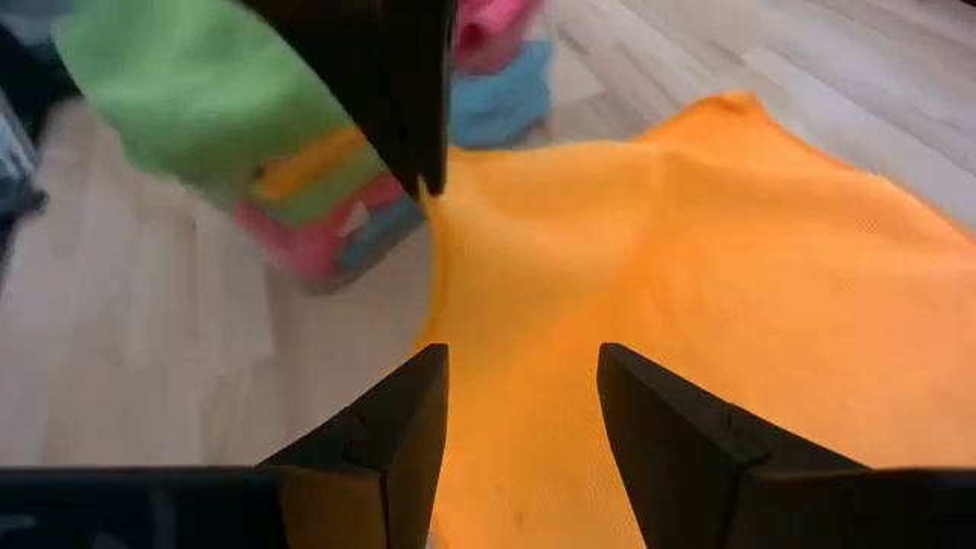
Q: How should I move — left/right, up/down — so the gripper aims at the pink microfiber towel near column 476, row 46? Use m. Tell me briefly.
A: 0.016m left and 0.082m up, then it's aligned.
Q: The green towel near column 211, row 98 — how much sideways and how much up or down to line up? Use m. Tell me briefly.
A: 0.123m left and 0.054m up in the gripper's frame.
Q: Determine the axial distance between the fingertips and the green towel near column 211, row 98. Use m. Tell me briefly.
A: 0.119m forward.
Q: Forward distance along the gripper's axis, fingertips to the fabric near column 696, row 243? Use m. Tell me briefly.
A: Around 0.164m to go.
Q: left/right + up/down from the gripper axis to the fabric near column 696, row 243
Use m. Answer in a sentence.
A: Move the gripper 0.105m right and 0.021m down.
